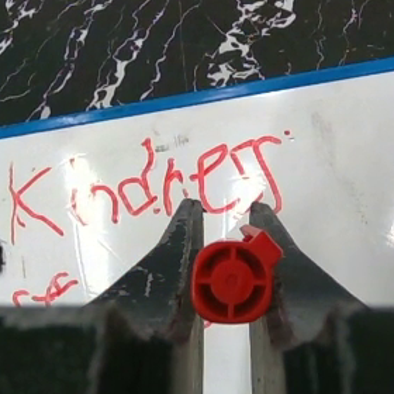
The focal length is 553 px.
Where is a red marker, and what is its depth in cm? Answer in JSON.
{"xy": [234, 280], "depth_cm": 9.3}
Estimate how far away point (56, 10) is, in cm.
56.6
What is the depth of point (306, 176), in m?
0.235
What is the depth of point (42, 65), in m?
0.519
